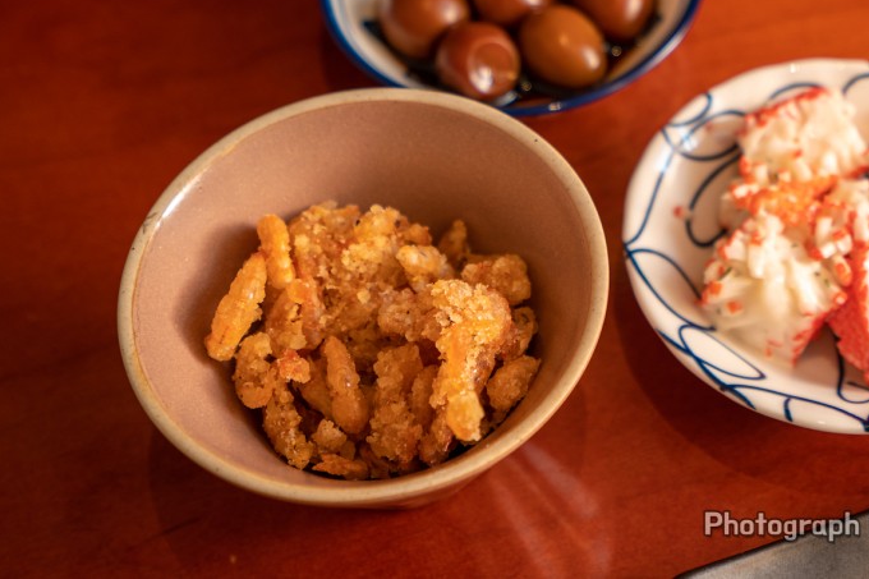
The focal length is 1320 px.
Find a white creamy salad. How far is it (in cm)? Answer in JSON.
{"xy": [858, 238], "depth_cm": 36.6}
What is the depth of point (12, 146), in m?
0.431
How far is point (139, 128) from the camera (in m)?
0.435
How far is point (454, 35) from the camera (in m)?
0.425
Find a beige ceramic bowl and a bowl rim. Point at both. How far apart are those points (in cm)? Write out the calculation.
Beige ceramic bowl: at (363, 173), depth ~ 35.8 cm
Bowl rim: at (404, 482), depth ~ 29.4 cm
Gap across the image ~ 7.1 cm
Depth gap = 35.8 - 29.4 = 6.4 cm
Distance = sqrt(gap across the image**2 + depth gap**2) = sqrt(7.1**2 + 6.4**2) = 9.6 cm
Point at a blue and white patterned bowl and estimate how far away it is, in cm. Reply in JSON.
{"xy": [823, 373], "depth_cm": 36.6}
